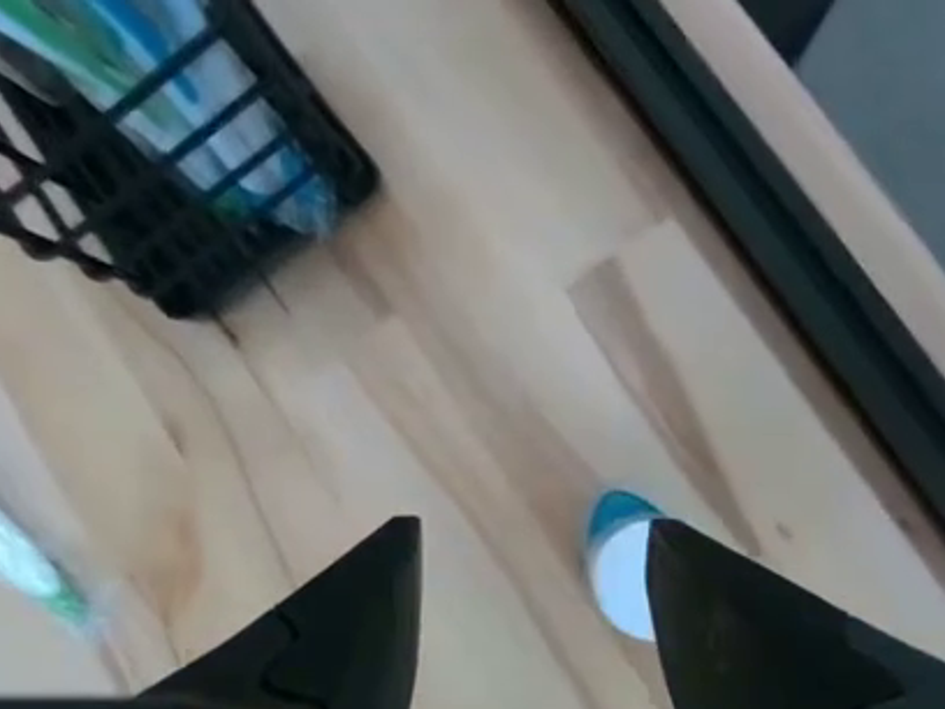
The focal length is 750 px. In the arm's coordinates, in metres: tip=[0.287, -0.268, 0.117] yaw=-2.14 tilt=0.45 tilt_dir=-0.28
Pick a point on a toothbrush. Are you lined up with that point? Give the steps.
Toothbrush: pixel (24, 566)
Spot straight below the gripper: (554, 508)
Offset right in the picture ≈ -0.181 m
Offset up in the picture ≈ -0.022 m
Picture right, in the arm's axes = (cos(yaw), sin(yaw)) = (cos(-2.14), sin(-2.14)) = (-0.539, -0.842)
Picture up, in the arm's axes = (-sin(yaw), cos(yaw)) = (0.842, -0.539)
Move = offset right * picture right + offset up * picture up = -0.181 * (-0.539, -0.842) + (-0.022) * (0.842, -0.539) = (0.079, 0.164) m
Target = tip + move = (0.287, -0.268) + (0.079, 0.164) = (0.366, -0.104) m
Length of the move = sqrt(0.079^2 + 0.164^2) = 0.182 m
Lined up (within 0.02 m)? 0.182 >= 0.02, so no
